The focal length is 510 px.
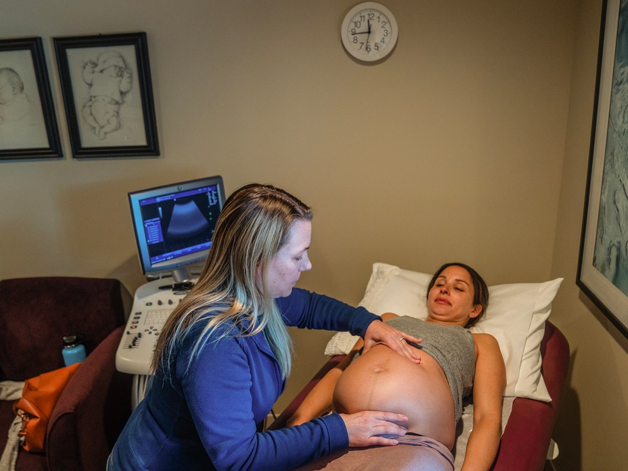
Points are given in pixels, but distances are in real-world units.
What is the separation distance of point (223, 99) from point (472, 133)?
3.55 ft

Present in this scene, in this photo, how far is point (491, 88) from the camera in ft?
6.82

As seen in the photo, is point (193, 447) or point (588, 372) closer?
point (193, 447)

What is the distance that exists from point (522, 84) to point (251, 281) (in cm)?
152

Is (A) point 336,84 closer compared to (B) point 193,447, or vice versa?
(B) point 193,447

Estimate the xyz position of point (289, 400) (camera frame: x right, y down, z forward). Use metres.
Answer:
(-0.12, 0.84, 2.59)

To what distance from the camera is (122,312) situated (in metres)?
2.36

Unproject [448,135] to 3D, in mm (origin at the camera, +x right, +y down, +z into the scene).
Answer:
(569, -421, 2150)

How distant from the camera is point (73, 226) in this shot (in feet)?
7.98

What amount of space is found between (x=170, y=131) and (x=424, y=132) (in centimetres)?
112

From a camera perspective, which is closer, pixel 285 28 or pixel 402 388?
pixel 402 388

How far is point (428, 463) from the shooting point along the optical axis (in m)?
1.21

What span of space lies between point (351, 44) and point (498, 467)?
1.62 m

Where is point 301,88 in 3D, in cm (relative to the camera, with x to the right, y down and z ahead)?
(-6, -63, 218)

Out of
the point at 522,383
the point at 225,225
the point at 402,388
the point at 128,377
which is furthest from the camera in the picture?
the point at 128,377

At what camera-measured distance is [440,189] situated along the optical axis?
2210 millimetres

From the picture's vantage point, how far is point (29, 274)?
250 centimetres

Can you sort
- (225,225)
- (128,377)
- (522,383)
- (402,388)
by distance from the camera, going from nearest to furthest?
1. (225,225)
2. (402,388)
3. (522,383)
4. (128,377)

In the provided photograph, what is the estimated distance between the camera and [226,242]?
1.15 m

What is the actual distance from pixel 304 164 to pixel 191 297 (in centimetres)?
122

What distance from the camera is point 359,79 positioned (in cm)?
213

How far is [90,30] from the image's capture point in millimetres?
2187

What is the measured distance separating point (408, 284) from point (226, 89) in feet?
3.76
